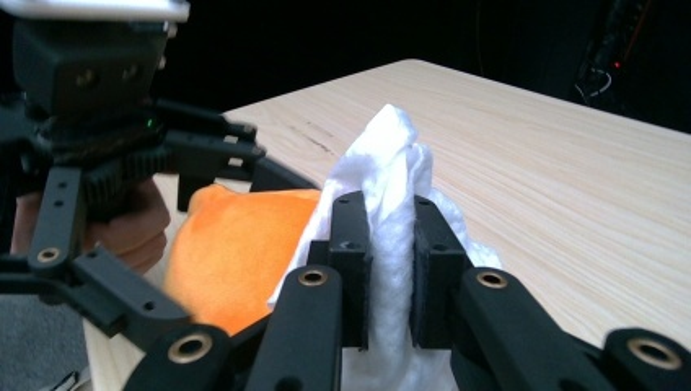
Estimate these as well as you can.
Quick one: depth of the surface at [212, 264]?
0.111 meters.
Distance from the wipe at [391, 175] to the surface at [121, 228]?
0.149 meters.
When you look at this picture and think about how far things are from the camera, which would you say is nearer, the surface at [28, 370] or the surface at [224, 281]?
The surface at [224, 281].
